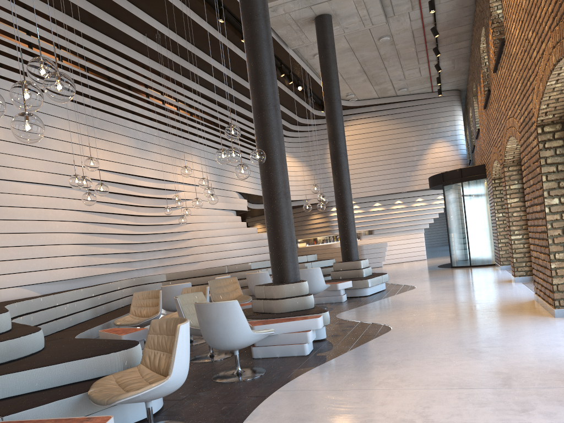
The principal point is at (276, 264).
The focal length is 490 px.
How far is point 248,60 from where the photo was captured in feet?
20.8

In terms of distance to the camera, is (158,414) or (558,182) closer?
(158,414)

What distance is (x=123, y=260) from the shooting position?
965 centimetres

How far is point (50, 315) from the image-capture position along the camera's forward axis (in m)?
6.64

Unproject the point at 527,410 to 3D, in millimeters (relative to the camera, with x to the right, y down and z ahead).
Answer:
(1553, 903, 3004)

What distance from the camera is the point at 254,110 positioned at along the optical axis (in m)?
6.38

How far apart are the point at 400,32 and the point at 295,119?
5534 millimetres

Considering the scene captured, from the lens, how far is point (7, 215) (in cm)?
649

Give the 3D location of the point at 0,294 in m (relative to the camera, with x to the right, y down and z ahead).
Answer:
(-3.56, 0.39, 6.27)

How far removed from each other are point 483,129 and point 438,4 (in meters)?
3.39

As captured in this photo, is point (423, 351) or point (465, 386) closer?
point (465, 386)

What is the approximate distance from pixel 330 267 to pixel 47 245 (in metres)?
6.74

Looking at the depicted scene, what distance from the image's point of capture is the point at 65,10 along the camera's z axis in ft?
25.8

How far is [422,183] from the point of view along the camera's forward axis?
17938 mm

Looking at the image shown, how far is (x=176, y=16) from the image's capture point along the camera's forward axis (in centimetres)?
922

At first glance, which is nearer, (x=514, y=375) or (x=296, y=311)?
(x=514, y=375)

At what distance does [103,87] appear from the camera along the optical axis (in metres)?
8.64

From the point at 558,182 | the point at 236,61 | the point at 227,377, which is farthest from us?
the point at 236,61

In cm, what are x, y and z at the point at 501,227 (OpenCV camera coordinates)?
(545, -89, 1177)

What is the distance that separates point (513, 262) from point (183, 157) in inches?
286

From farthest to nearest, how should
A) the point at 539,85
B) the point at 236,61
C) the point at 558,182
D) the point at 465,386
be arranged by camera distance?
the point at 236,61 → the point at 558,182 → the point at 539,85 → the point at 465,386

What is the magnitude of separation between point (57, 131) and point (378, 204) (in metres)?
13.5

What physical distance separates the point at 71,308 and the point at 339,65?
33.9 feet
